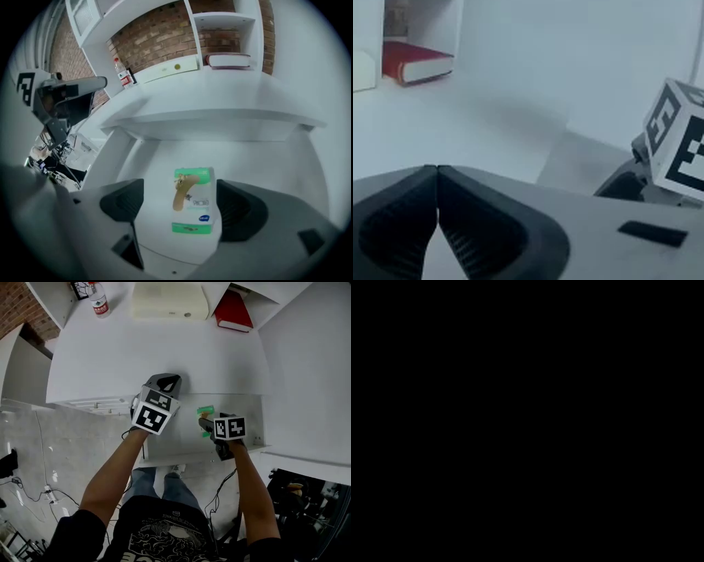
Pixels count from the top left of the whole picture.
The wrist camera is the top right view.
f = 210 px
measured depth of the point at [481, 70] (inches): 36
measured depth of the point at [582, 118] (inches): 34
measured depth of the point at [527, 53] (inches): 32
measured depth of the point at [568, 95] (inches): 33
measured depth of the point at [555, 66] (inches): 32
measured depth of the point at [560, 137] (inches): 15
